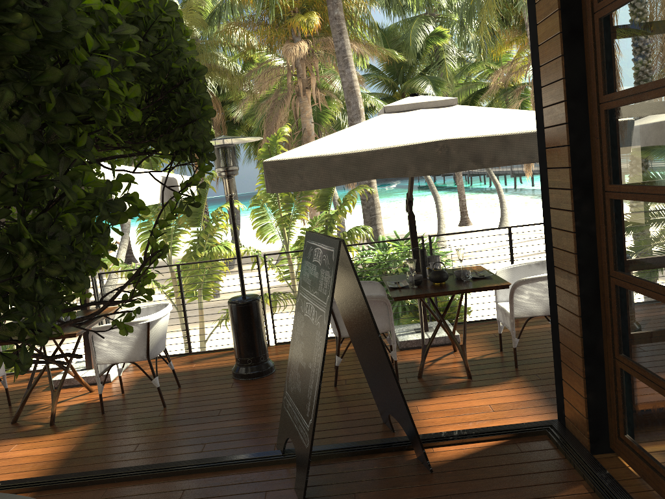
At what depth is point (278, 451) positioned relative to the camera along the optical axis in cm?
368

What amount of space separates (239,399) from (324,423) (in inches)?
37.8

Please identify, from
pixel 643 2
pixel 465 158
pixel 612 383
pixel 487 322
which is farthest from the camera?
pixel 487 322

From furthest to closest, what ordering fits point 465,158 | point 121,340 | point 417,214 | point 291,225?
point 417,214 > point 291,225 > point 121,340 > point 465,158

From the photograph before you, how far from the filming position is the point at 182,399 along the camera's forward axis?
192 inches

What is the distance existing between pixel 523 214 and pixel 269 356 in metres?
36.6

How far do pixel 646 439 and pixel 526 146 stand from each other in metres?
1.81

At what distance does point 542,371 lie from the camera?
15.0 ft

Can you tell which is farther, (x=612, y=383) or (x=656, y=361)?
(x=612, y=383)

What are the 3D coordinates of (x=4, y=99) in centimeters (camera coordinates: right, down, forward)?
(-27, -12, 48)

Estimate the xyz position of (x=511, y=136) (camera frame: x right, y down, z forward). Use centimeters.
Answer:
(114, -65, 367)

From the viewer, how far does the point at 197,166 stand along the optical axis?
18932 millimetres

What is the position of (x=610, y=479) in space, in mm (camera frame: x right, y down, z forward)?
(1423, 1236, 2951)

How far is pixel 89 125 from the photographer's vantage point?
0.64 meters

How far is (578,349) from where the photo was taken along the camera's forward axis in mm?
3228

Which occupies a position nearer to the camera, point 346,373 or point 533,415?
point 533,415

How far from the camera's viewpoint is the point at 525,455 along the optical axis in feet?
11.0

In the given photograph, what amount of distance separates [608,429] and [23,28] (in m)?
3.55

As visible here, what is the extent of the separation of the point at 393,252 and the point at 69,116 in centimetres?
1142

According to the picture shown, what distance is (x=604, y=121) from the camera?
115 inches

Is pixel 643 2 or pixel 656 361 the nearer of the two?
pixel 643 2

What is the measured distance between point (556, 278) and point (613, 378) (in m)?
0.64

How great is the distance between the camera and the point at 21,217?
0.60m
